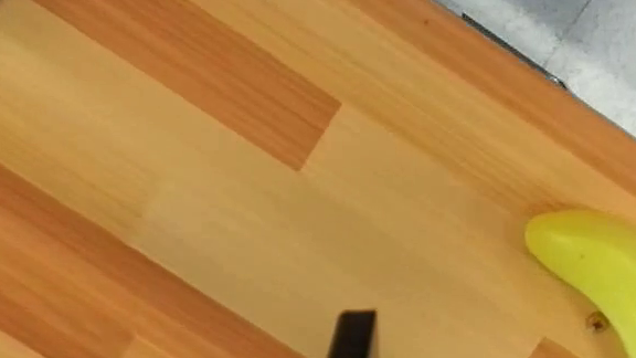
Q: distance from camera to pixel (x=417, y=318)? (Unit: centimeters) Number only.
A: 30.6
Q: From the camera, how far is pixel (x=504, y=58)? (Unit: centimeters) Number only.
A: 28.0
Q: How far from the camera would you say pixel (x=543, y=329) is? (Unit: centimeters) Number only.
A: 29.5
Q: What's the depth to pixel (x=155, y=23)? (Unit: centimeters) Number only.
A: 30.6
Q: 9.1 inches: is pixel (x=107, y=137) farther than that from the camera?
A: yes
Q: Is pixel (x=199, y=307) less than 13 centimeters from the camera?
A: no
